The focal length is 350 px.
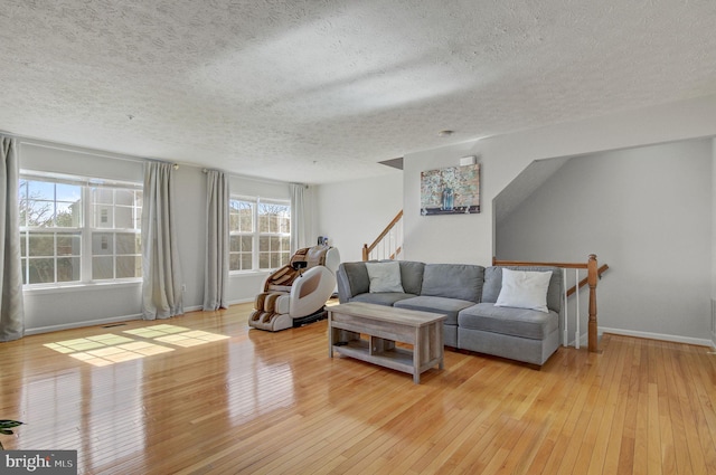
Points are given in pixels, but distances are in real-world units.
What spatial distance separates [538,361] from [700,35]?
2.61 m

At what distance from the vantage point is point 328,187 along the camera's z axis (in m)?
7.93

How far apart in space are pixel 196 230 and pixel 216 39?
4.49 meters

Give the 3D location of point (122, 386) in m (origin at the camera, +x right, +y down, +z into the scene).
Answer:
(-1.92, 1.21, 2.88)

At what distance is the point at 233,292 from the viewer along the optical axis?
6.72m

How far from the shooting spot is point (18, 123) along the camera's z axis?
3.80m

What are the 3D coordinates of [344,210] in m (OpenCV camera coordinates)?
(-0.30, -0.58, 7.62)

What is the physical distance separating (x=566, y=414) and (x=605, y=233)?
11.0 ft

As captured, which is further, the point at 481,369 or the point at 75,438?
the point at 481,369

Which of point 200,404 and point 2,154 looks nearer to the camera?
point 200,404

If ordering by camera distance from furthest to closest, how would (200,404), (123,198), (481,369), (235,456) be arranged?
(123,198)
(481,369)
(200,404)
(235,456)

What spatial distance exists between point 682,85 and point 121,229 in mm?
6784

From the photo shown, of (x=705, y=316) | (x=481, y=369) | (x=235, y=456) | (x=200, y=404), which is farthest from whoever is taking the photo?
(x=705, y=316)

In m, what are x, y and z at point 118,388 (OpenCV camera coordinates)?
(-1.93, 1.21, 2.84)

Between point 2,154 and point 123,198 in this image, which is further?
point 123,198

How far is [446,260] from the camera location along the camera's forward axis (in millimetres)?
4777

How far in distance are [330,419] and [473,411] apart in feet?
3.24

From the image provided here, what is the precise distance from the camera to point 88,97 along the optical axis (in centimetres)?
313

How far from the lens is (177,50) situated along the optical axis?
2.35 m

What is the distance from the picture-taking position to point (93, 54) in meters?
2.39

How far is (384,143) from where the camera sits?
4.64 meters

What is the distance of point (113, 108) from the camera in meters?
3.40

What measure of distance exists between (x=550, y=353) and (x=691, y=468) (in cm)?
163
